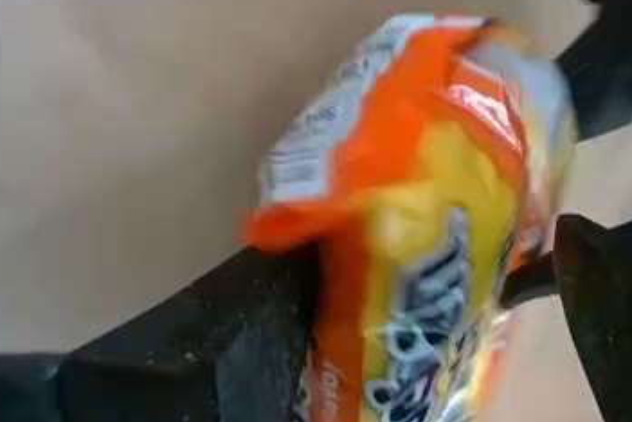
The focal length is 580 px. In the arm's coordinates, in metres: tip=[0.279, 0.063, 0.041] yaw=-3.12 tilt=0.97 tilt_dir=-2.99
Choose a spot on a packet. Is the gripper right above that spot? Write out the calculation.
Packet: pixel (415, 166)
Spot straight below the gripper: (251, 187)
Gap right in the image ≈ -0.012 m (as if seen from straight overhead; perspective puts the point's pixel right of the landing spot)
Gap up in the image ≈ 0.017 m
Image right, in the arm's axes = (cos(yaw), sin(yaw)) = (cos(-3.12), sin(-3.12)) = (-1.000, -0.022)
Image up, in the arm's axes = (-sin(yaw), cos(yaw)) = (0.022, -1.000)
Move = gap right × image right + gap up × image up = -0.012 × (-1.000, -0.022) + 0.017 × (0.022, -1.000) = (0.012, -0.017) m
Target = tip + move = (0.279, 0.063) + (0.012, -0.017) = (0.291, 0.046) m
Distance to move = √(0.012² + (-0.017)²) = 0.021 m
Lined up (within 0.02 m)? 0.021 ≥ 0.02, so no
